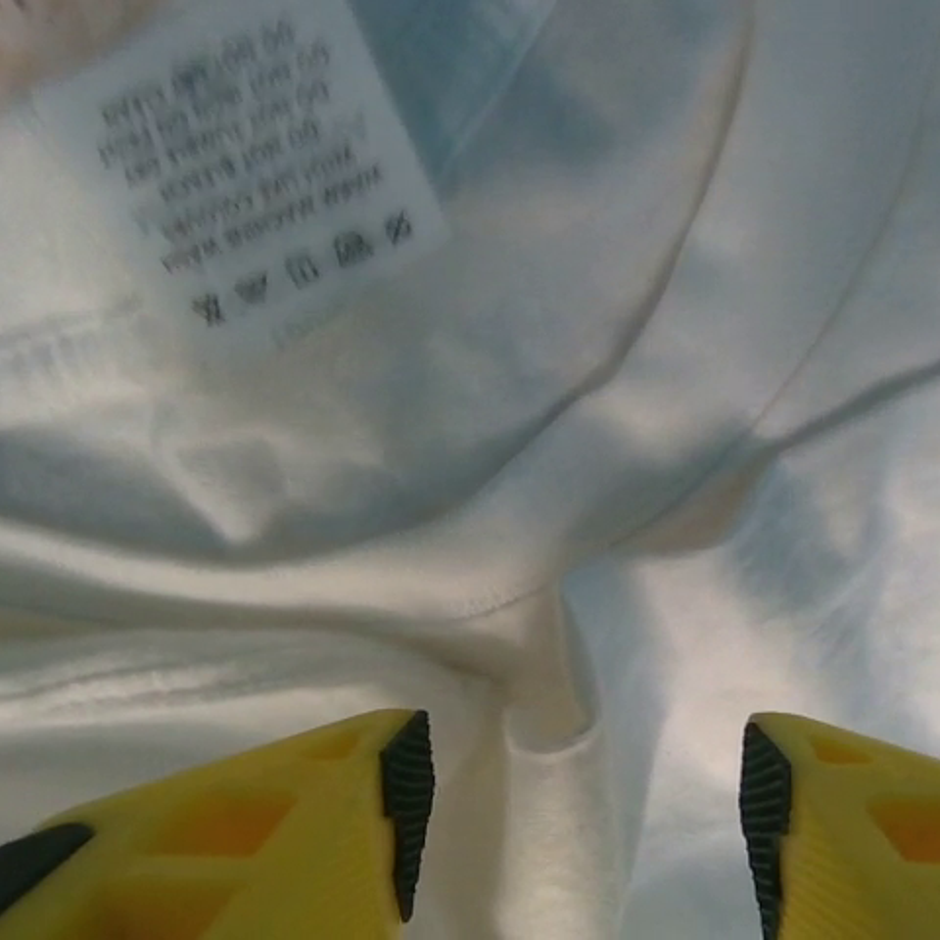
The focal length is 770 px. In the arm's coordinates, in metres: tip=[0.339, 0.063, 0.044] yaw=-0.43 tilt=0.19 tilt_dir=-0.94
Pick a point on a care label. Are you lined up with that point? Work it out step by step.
Care label: pixel (239, 167)
Where the gripper would land: (547, 571)
Offset right in the picture ≈ -0.033 m
Offset up in the picture ≈ 0.062 m
Picture right, in the arm's axes = (cos(yaw), sin(yaw)) = (cos(-0.43), sin(-0.43)) = (0.909, -0.417)
Picture up, in the arm's axes = (-sin(yaw), cos(yaw)) = (0.417, 0.909)
Move = offset right × picture right + offset up × picture up = -0.033 × (0.909, -0.417) + 0.062 × (0.417, 0.909) = (-0.004, 0.070) m
Target = tip + move = (0.339, 0.063) + (-0.004, 0.070) = (0.335, 0.133) m
Distance to move = √((-0.004)² + 0.070²) = 0.070 m
Lined up (within 0.02 m)? 0.070 ≥ 0.02, so no
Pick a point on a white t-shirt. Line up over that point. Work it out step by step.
White t-shirt: pixel (886, 390)
Where the gripper would land: (547, 571)
Offset right in the picture ≈ 0.051 m
Offset up in the picture ≈ 0.029 m
Picture right, in the arm's axes = (cos(yaw), sin(yaw)) = (cos(-0.43), sin(-0.43)) = (0.909, -0.417)
Picture up, in the arm's axes = (-sin(yaw), cos(yaw)) = (0.417, 0.909)
Move = offset right × picture right + offset up × picture up = 0.051 × (0.909, -0.417) + 0.029 × (0.417, 0.909) = (0.058, 0.005) m
Target = tip + move = (0.339, 0.063) + (0.058, 0.005) = (0.397, 0.068) m
Distance to move = √(0.058² + 0.005²) = 0.058 m
Lined up to begin with (within 0.02 m)? 0.058 ≥ 0.02, so no
